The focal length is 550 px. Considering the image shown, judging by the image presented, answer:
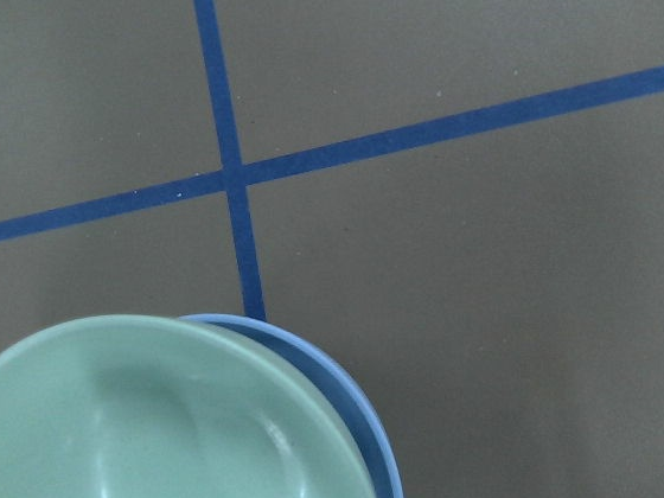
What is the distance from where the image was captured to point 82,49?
279 mm

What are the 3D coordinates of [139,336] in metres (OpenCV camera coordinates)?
(-0.065, 0.029, 0.184)

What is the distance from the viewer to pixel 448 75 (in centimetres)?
23.7

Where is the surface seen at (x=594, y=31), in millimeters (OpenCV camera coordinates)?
(108, -89, 225)

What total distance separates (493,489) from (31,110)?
28.8 centimetres

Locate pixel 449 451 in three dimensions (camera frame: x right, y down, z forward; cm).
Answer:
(5.0, 8.6, 23.0)

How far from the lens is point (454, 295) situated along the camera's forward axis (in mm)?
233

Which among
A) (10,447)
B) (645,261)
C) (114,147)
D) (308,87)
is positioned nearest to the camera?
(10,447)

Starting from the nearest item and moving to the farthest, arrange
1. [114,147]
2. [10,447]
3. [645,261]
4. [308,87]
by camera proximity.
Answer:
[10,447], [645,261], [308,87], [114,147]

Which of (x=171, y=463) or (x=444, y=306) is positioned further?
(x=444, y=306)

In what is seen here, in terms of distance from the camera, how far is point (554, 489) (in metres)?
0.22

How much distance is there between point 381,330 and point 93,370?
11.6cm

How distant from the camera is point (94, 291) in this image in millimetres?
271

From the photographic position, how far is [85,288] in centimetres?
27.3

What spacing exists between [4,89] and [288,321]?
198 mm

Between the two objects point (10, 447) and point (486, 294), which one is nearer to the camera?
point (10, 447)

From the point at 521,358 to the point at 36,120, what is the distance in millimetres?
264

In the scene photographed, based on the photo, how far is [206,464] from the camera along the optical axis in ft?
0.65

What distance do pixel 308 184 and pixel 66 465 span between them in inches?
5.78

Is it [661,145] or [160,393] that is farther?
[661,145]

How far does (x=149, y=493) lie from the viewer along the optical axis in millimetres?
199

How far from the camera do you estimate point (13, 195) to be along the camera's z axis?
28.5 centimetres
